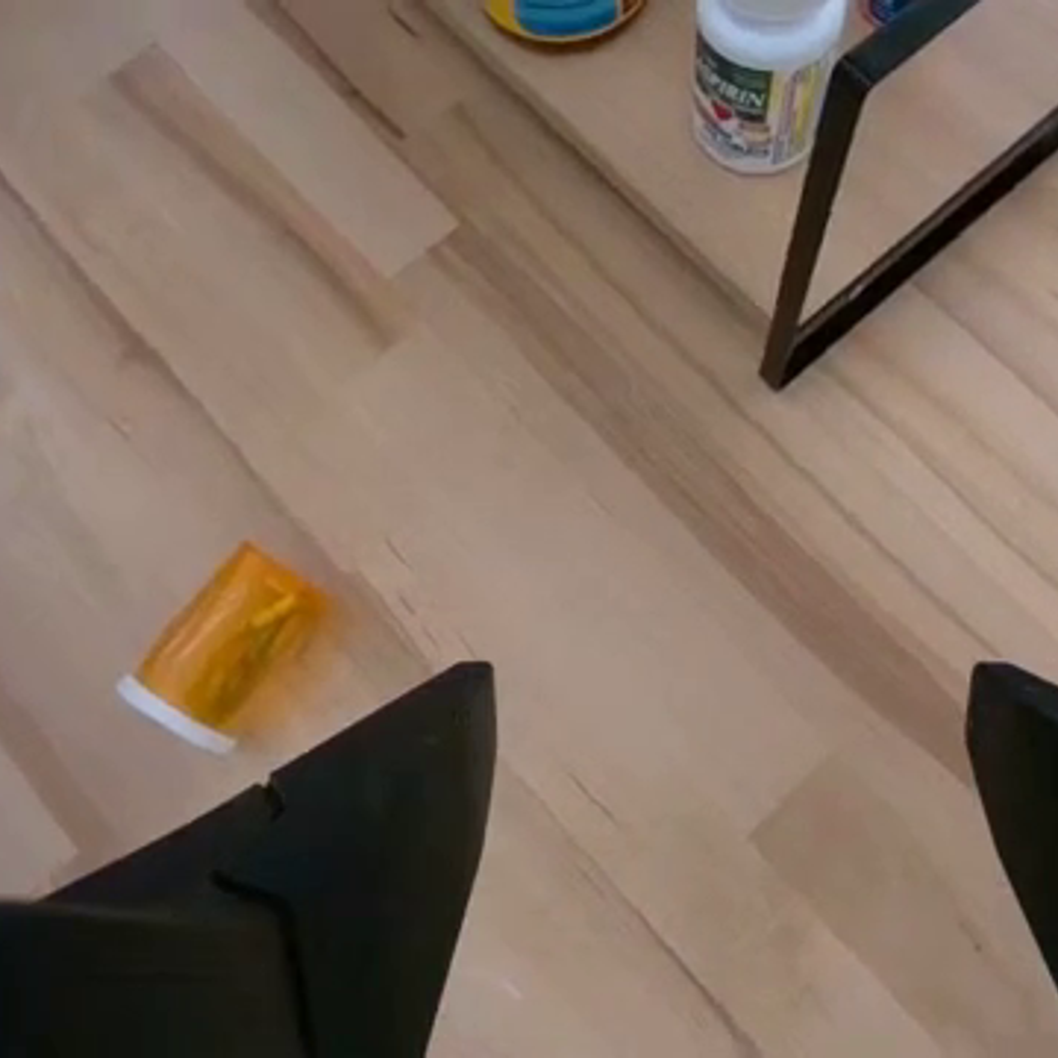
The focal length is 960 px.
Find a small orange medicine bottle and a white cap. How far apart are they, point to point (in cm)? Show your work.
Small orange medicine bottle: pixel (245, 621), depth: about 34.3 cm
White cap: pixel (136, 692), depth: about 32.4 cm
Difference across the image: about 3.7 cm
Depth difference = 34.3 - 32.4 = 1.9 cm
Distance = sqrt(difference across the image^2 + depth difference^2) = sqrt(3.7^2 + 1.9^2) = 4.2 cm
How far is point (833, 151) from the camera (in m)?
0.244
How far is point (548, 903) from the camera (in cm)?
34.5
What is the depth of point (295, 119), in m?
0.437
